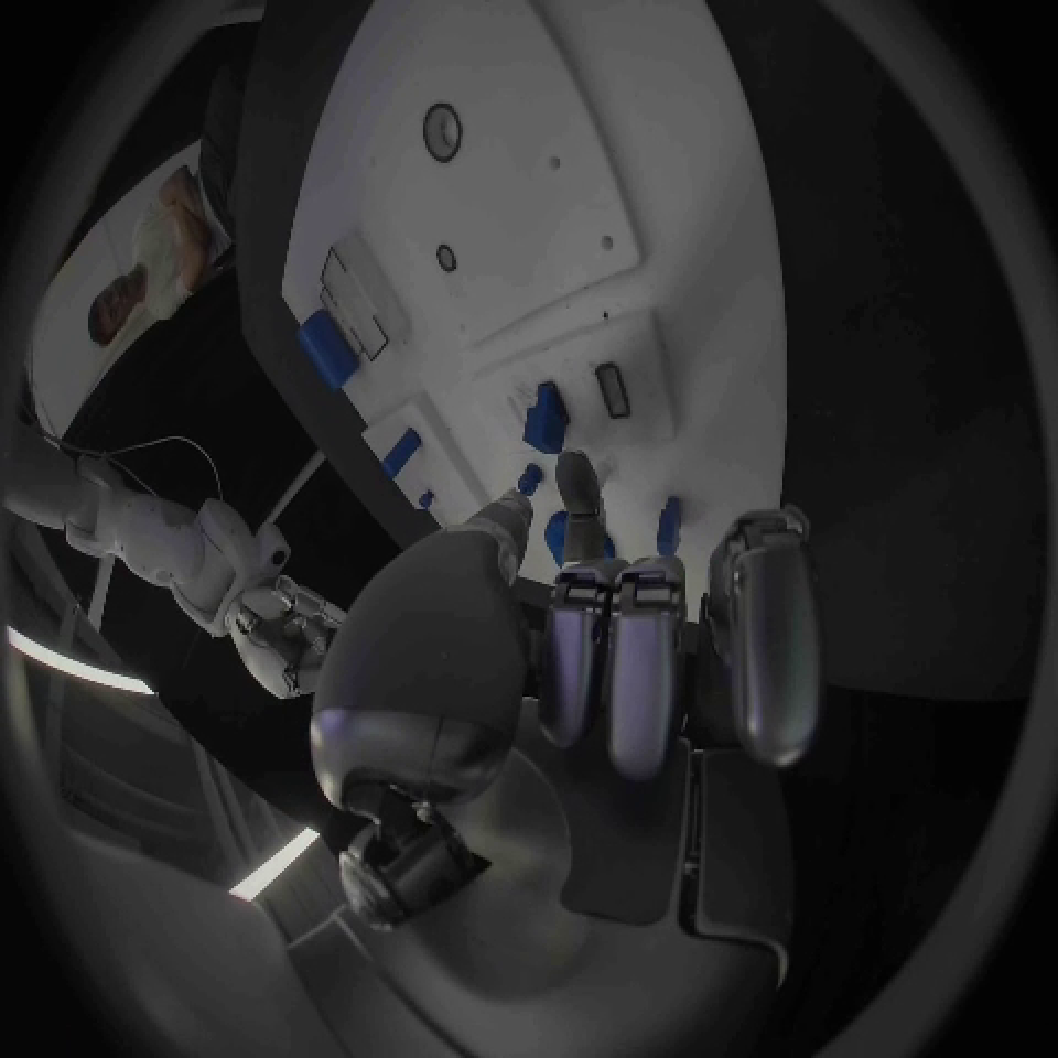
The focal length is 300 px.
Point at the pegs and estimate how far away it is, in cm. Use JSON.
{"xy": [545, 413], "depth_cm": 14.3}
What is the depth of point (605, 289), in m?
0.107
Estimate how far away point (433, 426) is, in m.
0.227
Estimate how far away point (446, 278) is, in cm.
13.0
